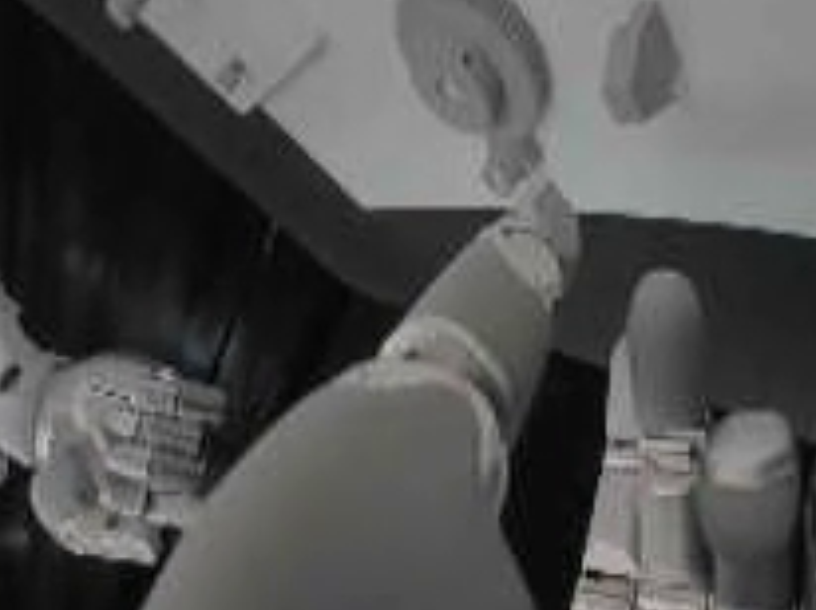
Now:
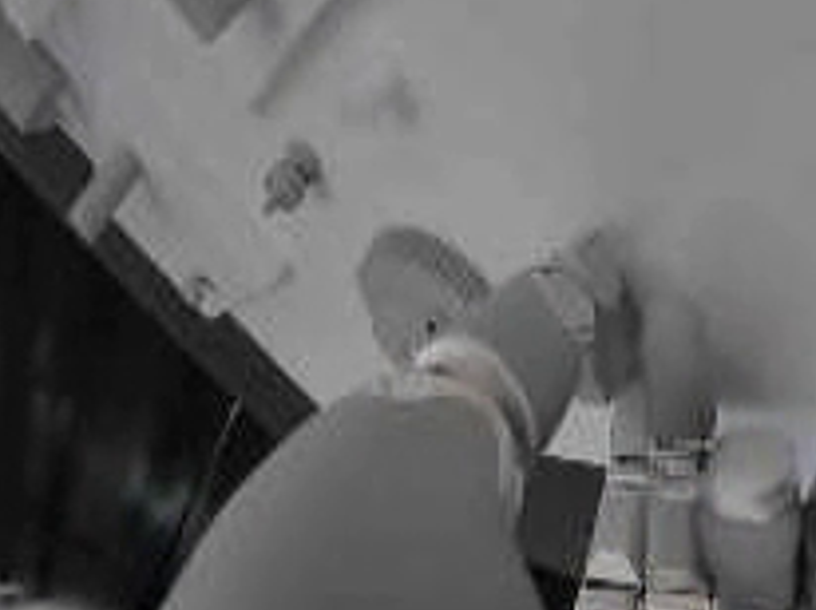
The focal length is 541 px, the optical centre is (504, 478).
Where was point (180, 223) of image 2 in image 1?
[212, 6]
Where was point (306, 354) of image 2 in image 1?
[342, 135]
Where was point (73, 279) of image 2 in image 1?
[101, 111]
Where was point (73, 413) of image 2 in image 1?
[106, 257]
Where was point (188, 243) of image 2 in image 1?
[220, 26]
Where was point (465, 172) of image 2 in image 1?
out of view
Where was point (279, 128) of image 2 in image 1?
out of view
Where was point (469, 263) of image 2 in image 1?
out of view
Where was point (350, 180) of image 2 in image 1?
out of view
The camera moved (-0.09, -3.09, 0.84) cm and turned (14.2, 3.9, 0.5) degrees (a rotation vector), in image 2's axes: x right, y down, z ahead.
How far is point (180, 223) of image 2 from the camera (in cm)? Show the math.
Same point in image 1: (212, 6)
Lens distortion: too large to triangulate
Depth ≈ 24.1 cm
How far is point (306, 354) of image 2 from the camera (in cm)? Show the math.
Same point in image 1: (342, 135)
Lens distortion: too large to triangulate
Depth ≈ 31.8 cm
